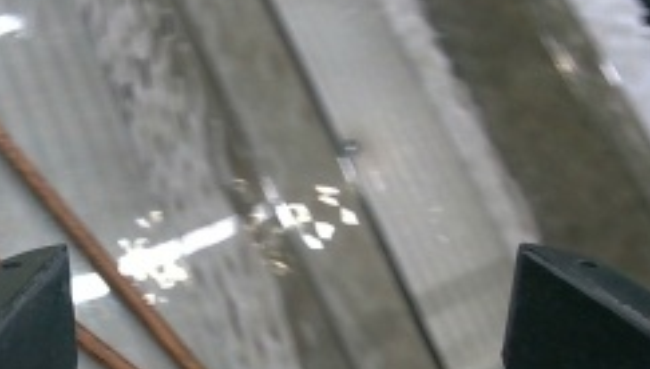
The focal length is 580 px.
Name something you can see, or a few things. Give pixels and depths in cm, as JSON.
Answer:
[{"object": "chopsticks", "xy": [25, 169], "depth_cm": 20.3}]

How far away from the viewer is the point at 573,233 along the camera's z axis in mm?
305

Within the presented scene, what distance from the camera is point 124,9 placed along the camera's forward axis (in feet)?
0.723

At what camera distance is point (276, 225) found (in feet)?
0.569

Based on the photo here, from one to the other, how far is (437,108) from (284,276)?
0.205m

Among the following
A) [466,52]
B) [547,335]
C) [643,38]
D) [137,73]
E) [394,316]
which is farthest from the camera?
[643,38]

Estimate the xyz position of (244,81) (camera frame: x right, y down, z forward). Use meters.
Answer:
(-0.032, -0.040, 0.227)

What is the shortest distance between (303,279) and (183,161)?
7.2 cm

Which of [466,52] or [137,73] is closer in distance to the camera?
[137,73]

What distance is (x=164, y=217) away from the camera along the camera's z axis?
0.753 ft

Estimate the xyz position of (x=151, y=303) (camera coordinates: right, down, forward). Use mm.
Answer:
(-66, 45, 212)

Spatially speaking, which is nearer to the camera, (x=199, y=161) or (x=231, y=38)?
(x=199, y=161)

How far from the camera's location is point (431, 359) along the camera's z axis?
177mm

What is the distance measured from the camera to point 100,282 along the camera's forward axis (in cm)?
20.5

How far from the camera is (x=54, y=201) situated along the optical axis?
204 millimetres

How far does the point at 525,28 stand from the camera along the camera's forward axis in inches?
12.54

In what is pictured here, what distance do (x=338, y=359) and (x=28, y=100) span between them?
6.30 inches

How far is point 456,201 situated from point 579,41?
9.8 cm
